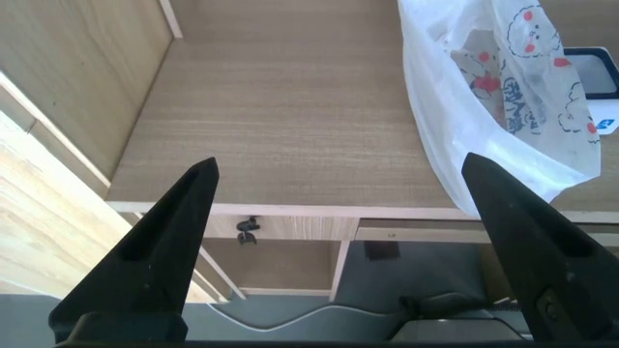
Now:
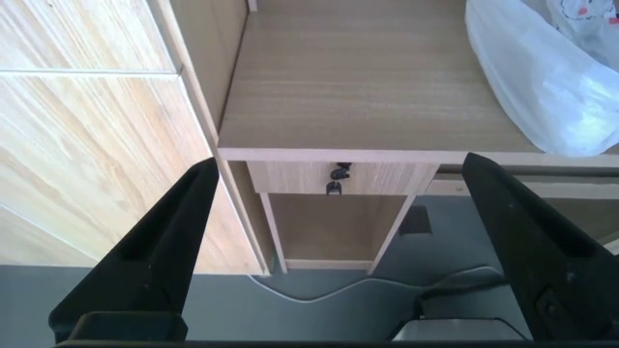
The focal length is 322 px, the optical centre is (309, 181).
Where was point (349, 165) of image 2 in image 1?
[255, 218]
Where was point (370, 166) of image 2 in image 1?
[285, 217]
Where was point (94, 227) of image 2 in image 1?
[17, 263]
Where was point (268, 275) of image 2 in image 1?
[225, 301]
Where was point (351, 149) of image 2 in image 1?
[251, 204]
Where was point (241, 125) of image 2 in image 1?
[136, 173]
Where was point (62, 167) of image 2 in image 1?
out of view
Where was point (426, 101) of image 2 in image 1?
[346, 145]
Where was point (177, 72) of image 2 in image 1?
[25, 129]
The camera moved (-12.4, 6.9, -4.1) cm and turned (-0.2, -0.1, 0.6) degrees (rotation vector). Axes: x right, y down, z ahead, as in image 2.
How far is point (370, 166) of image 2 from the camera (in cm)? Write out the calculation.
In image 1: (285, 217)
Lens distortion: small
Corrected for the turn = (285, 217) rotated by (0.2, 0.1, -0.6) degrees = (286, 216)
Shift in x = 286 - 370 = -84 px
Pixels from centre = 286 - 309 = -23 px
Depth = (focal length · move right - pixels from centre · move ahead) / shift = (322 · (-12.4) - (-23) · (-4.1)) / (-84) = (-3992.8 - 94.3) / (-84) = -4087.1 / (-84) = 48.7 cm
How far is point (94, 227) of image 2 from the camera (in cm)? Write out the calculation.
In image 1: (17, 263)
Lens distortion: small
Corrected for the turn = (17, 263) rotated by (0.2, 0.1, -0.6) degrees = (19, 265)
Shift in x = 19 - 94 = -75 px
Pixels from centre = 19 - 309 = -290 px
Depth = (focal length · move right - pixels from centre · move ahead) / shift = (322 · (-12.4) - (-290) · (-4.1)) / (-75) = (-3992.8 - 1189) / (-75) = -5181.8 / (-75) = 69.1 cm
